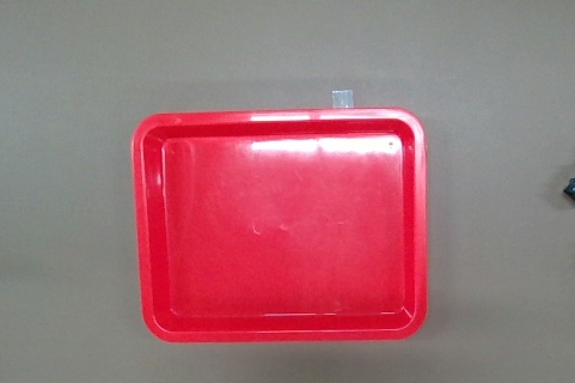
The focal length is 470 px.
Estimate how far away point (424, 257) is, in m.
0.53
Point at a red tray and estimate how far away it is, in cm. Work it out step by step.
Position in the image: (282, 225)
Endpoints: (138, 228), (426, 223)
Size in the image = sqrt((426 - 138)**2 + (228 - 223)**2) = 288 px
Actual size ~ 32.9 cm
Distance from the camera = focal length * actual size / size in the image = 470 * 32.9 / 288 = 53.7 cm
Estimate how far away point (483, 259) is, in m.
0.56
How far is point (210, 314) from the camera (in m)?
0.57
